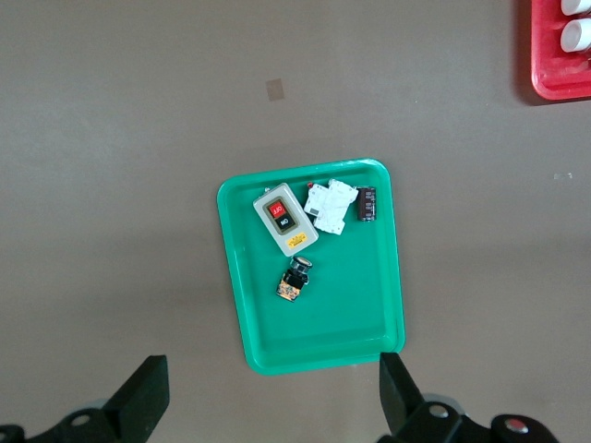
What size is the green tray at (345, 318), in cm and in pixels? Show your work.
True size: about 33.5 cm
Edge pixels: (300, 167), (328, 367)
Size in the image = sqrt((328 - 300)^2 + (367 - 167)^2) = 202 px
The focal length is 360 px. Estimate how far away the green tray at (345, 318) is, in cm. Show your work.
Distance from the camera = focal length * true size / size in the image = 360 * 33.5 / 202 = 59.7 cm
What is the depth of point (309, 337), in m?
0.611
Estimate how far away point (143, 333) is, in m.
0.610
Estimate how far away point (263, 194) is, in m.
0.561
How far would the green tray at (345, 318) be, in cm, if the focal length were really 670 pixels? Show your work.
Distance from the camera = focal length * true size / size in the image = 670 * 33.5 / 202 = 111.1 cm
